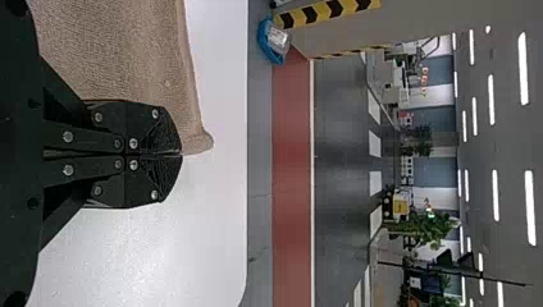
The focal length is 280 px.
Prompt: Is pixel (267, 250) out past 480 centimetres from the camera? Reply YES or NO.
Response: NO

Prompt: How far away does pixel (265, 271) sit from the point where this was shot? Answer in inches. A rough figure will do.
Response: About 79 inches

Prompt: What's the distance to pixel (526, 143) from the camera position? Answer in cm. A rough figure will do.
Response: About 482 centimetres

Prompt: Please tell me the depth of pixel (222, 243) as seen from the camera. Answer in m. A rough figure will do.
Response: About 0.32 metres

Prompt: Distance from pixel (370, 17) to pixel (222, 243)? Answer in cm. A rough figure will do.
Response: About 218 centimetres

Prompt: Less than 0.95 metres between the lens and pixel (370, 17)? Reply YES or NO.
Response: NO

